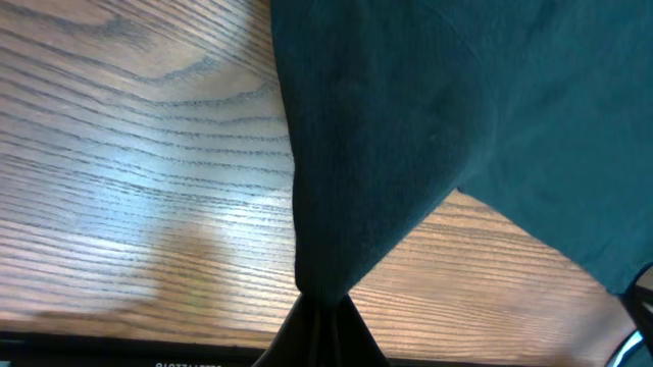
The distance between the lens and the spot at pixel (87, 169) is 17.0 centimeters.
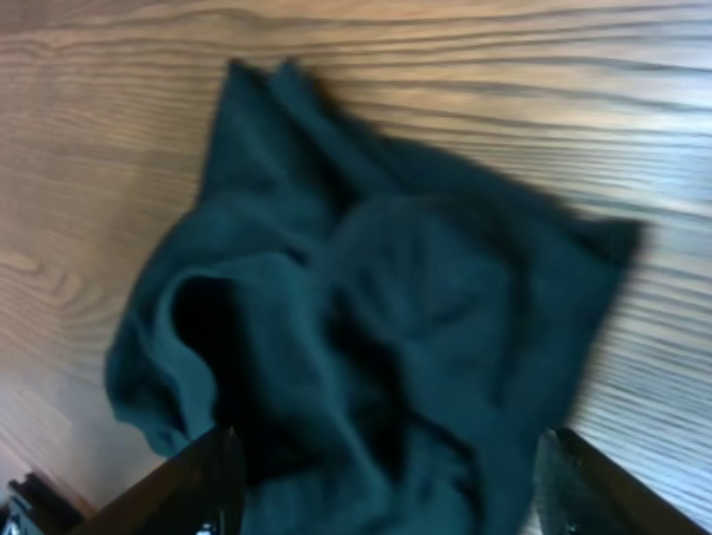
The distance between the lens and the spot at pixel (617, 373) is 16.5 centimeters.
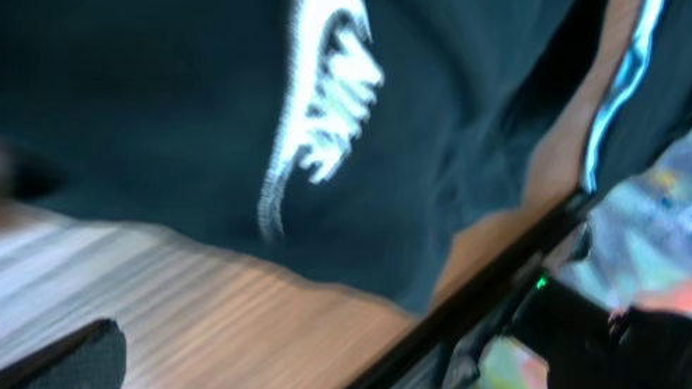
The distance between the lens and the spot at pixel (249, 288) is 16.9 centimeters.
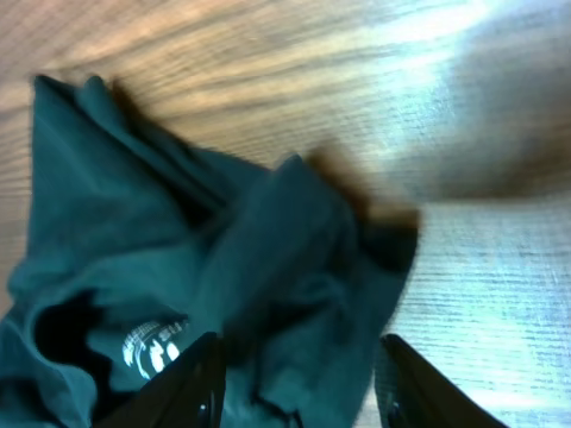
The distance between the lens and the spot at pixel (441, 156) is 11.8 centimeters.
